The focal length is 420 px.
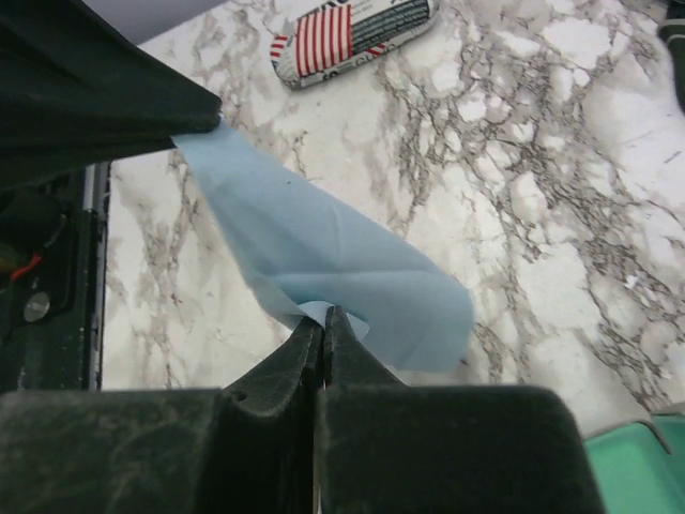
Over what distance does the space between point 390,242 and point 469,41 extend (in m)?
0.28

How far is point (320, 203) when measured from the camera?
16.3cm

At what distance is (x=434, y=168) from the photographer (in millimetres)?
326

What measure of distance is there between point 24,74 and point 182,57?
452 millimetres

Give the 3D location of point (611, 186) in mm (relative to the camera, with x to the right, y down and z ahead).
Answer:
(178, -49, 278)

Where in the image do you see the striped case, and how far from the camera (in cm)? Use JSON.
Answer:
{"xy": [352, 41], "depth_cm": 36.7}

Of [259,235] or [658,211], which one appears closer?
[259,235]

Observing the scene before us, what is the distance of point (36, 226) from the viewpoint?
0.40 metres

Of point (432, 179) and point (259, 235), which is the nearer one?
point (259, 235)

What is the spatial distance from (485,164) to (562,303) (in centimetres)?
11.6

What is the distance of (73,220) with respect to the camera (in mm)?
427

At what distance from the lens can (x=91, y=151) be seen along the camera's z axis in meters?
0.11

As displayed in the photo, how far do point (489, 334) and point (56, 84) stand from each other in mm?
250

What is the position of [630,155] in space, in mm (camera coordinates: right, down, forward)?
(194, -71, 282)

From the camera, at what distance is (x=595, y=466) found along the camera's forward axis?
22.0 centimetres

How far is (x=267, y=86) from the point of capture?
0.42 metres

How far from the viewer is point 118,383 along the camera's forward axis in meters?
0.34

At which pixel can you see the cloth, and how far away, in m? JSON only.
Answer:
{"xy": [321, 246], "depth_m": 0.158}

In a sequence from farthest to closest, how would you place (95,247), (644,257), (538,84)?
(95,247)
(538,84)
(644,257)
